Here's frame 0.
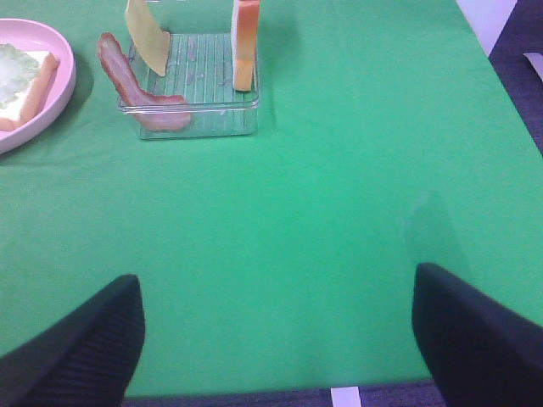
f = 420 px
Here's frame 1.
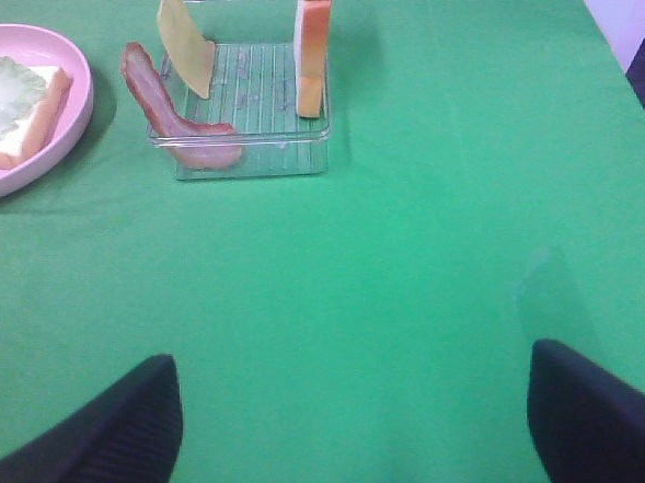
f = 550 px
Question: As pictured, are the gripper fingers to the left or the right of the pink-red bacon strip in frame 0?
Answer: Right.

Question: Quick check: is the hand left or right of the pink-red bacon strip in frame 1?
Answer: Right.

